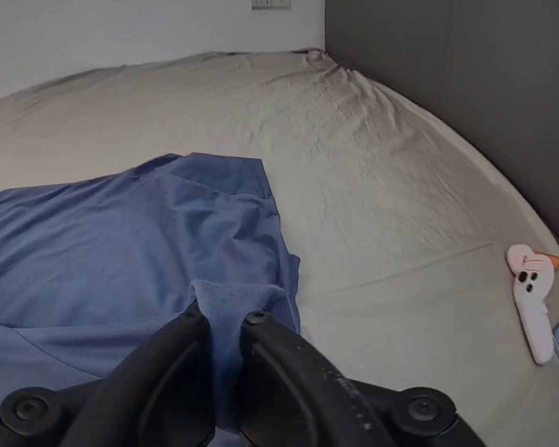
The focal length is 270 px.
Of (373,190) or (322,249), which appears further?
(373,190)

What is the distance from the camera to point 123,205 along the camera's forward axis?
1.076 ft

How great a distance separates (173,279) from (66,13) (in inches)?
49.89

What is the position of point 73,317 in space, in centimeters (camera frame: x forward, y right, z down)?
(21.2, -20.5, 10.8)

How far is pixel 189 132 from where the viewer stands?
483 millimetres

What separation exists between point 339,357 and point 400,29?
0.778m

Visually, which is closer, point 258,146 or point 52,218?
point 52,218

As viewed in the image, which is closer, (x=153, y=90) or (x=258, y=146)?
(x=258, y=146)

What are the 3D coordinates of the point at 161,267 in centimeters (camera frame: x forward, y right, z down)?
(27.0, -12.6, 5.1)

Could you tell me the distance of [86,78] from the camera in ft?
2.615

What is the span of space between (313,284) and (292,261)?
33 millimetres

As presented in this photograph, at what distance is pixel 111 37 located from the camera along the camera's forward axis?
79.0cm

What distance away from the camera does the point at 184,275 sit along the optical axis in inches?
10.37

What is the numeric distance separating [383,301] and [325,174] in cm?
21.6

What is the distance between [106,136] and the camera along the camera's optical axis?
463mm

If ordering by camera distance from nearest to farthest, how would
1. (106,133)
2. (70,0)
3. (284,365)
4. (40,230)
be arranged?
1. (284,365)
2. (40,230)
3. (106,133)
4. (70,0)

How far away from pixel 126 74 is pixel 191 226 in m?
0.893

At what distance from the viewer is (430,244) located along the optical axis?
0.322m

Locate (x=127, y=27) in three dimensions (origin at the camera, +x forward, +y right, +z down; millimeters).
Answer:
(786, -615, -815)

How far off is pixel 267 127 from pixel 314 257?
0.315m

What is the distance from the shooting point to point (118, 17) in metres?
0.739

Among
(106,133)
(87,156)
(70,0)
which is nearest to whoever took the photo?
(87,156)

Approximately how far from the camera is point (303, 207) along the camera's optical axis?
35.8cm
